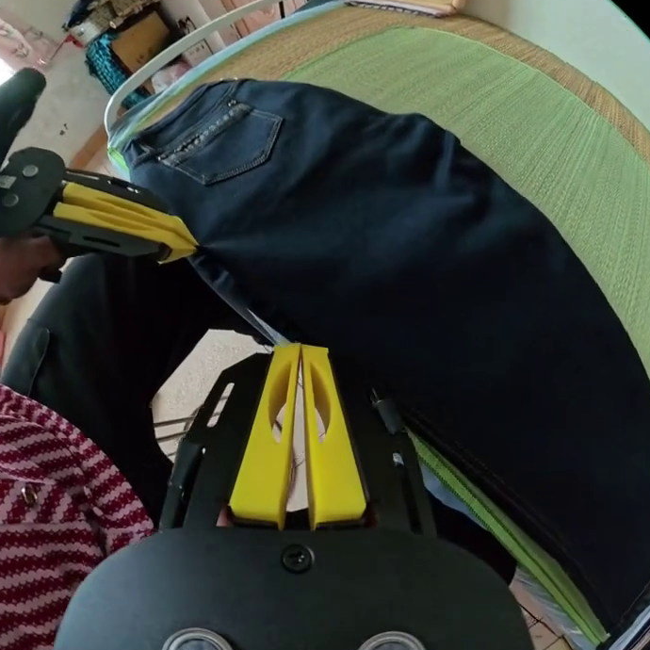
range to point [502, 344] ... 25.3 centimeters
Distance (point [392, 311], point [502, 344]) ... 12.8 centimeters
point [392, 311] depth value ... 28.1 centimeters
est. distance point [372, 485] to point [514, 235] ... 34.0 centimeters
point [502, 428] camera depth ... 23.6 centimeters
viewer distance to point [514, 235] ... 27.2 centimeters
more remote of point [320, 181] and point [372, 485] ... Point [320, 181]
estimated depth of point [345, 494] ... 6.0 centimeters
